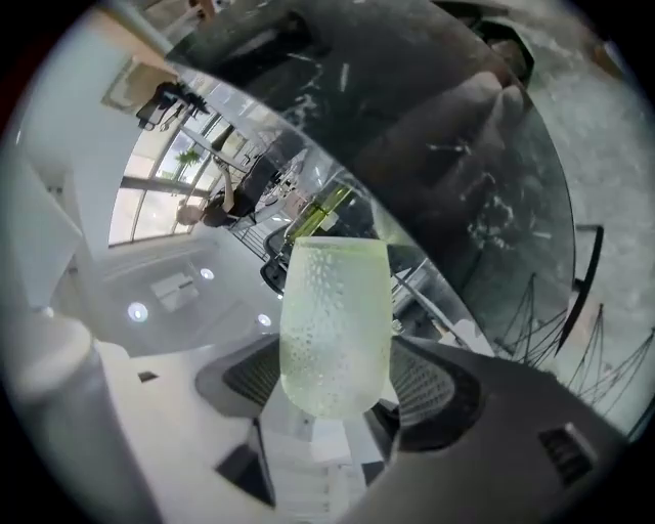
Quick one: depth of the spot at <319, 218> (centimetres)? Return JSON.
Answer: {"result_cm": 38.5}
